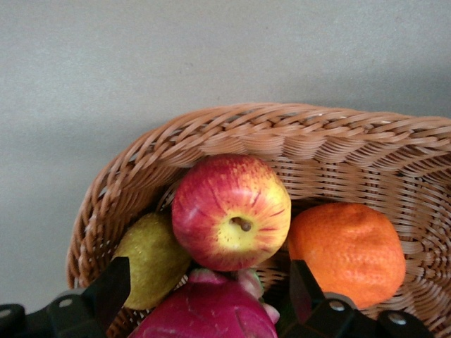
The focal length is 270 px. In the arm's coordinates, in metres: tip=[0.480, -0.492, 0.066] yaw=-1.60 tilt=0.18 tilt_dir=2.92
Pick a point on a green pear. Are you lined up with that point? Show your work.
Green pear: pixel (151, 260)
Where the gripper would land: (210, 273)
Gap right in the image ~ -0.037 m
Gap up in the image ~ 0.005 m
Image right, in the arm's axes = (cos(yaw), sin(yaw)) = (cos(-1.60), sin(-1.60)) = (-0.029, -1.000)
Image up, in the arm's axes = (-sin(yaw), cos(yaw)) = (1.000, -0.029)
Move = gap right * image right + gap up * image up = -0.037 * (-0.029, -1.000) + 0.005 * (1.000, -0.029) = (0.006, 0.037) m
New position = tip + move = (0.480, -0.492) + (0.006, 0.037) = (0.486, -0.455) m
Length of the move = sqrt(0.006**2 + 0.037**2) = 0.037 m
Lined up (within 0.02 m)? 0.037 >= 0.02, so no
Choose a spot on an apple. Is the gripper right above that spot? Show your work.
Apple: pixel (231, 212)
Where the gripper would land: (210, 273)
Gap right in the image ~ 0.014 m
Gap up in the image ~ 0.043 m
Image right, in the arm's axes = (cos(yaw), sin(yaw)) = (cos(-1.60), sin(-1.60)) = (-0.029, -1.000)
Image up, in the arm's axes = (-sin(yaw), cos(yaw)) = (1.000, -0.029)
Move = gap right * image right + gap up * image up = 0.014 * (-0.029, -1.000) + 0.043 * (1.000, -0.029) = (0.043, -0.015) m
New position = tip + move = (0.480, -0.492) + (0.043, -0.015) = (0.523, -0.507) m
Length of the move = sqrt(0.043**2 + (-0.015)**2) = 0.046 m
Lined up (within 0.02 m)? 0.046 >= 0.02, so no
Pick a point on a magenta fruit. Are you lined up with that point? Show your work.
Magenta fruit: pixel (208, 314)
Where the gripper would land: (210, 273)
Gap right in the image ~ -0.001 m
Gap up in the image ~ -0.022 m
Image right, in the arm's axes = (cos(yaw), sin(yaw)) = (cos(-1.60), sin(-1.60)) = (-0.029, -1.000)
Image up, in the arm's axes = (-sin(yaw), cos(yaw)) = (1.000, -0.029)
Move = gap right * image right + gap up * image up = -0.001 * (-0.029, -1.000) + (-0.022) * (1.000, -0.029) = (-0.022, 0.002) m
New position = tip + move = (0.480, -0.492) + (-0.022, 0.002) = (0.458, -0.490) m
Length of the move = sqrt((-0.022)**2 + 0.002**2) = 0.022 m
Lined up (within 0.02 m)? 0.022 >= 0.02, so no
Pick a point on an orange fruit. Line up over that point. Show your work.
Orange fruit: pixel (349, 253)
Where the gripper would land: (210, 273)
Gap right in the image ~ 0.084 m
Gap up in the image ~ 0.011 m
Image right, in the arm's axes = (cos(yaw), sin(yaw)) = (cos(-1.60), sin(-1.60)) = (-0.029, -1.000)
Image up, in the arm's axes = (-sin(yaw), cos(yaw)) = (1.000, -0.029)
Move = gap right * image right + gap up * image up = 0.084 * (-0.029, -1.000) + 0.011 * (1.000, -0.029) = (0.009, -0.084) m
New position = tip + move = (0.480, -0.492) + (0.009, -0.084) = (0.489, -0.576) m
Length of the move = sqrt(0.009**2 + (-0.084)**2) = 0.084 m
Already lined up (within 0.02 m)? 0.084 >= 0.02, so no
